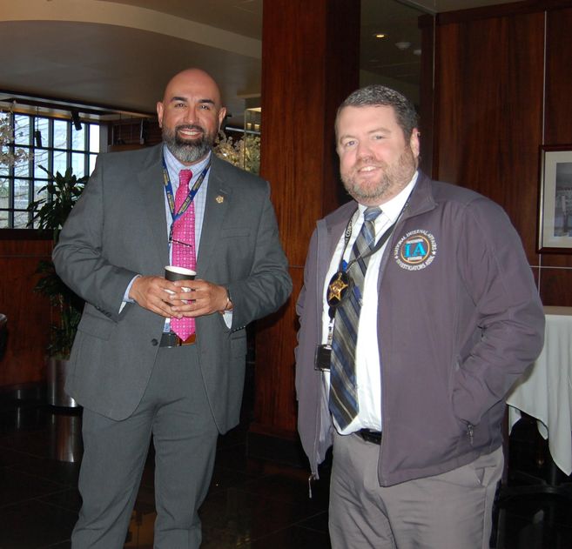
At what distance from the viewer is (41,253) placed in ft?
22.8

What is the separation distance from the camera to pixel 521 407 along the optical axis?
173 inches

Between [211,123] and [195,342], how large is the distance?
29.4 inches

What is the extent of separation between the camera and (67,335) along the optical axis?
21.9ft

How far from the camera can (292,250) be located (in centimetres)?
498

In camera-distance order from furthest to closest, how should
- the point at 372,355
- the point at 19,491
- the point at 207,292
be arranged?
the point at 19,491 → the point at 207,292 → the point at 372,355

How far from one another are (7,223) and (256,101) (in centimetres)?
690

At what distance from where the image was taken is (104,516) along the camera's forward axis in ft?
8.51

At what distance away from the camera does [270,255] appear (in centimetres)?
280

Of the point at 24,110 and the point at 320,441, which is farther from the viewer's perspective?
the point at 24,110

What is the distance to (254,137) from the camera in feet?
28.8

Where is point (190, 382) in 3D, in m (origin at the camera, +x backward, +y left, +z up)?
(-2.61, 0.32, -0.36)

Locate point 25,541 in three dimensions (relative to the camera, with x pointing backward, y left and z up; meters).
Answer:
(-3.65, 1.21, -1.24)

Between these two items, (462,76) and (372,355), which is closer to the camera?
(372,355)

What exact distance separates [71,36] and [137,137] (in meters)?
6.90

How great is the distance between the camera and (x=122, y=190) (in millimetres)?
2629

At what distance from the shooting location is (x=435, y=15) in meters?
6.64

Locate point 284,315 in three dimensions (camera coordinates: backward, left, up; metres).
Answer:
(-5.05, 0.01, -0.26)

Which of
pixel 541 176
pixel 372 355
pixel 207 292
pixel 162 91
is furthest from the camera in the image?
pixel 162 91

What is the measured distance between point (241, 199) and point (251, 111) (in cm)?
682

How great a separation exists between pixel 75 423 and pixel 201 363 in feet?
12.8

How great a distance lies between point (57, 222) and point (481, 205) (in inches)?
212

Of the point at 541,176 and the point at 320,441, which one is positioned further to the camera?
the point at 541,176
